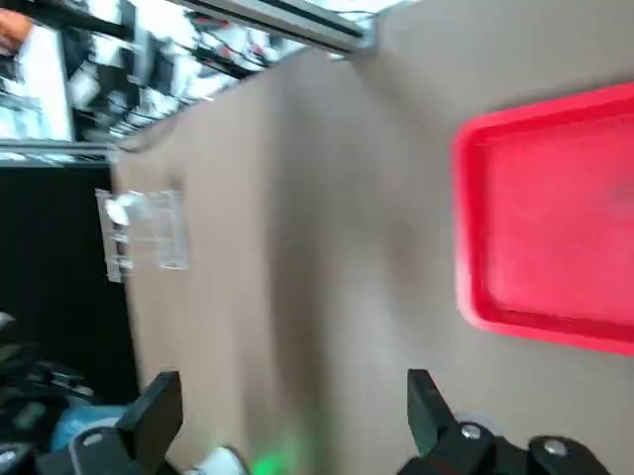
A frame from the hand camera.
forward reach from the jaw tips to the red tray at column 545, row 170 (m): 0.292
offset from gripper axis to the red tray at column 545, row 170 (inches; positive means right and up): (10.5, 3.9)
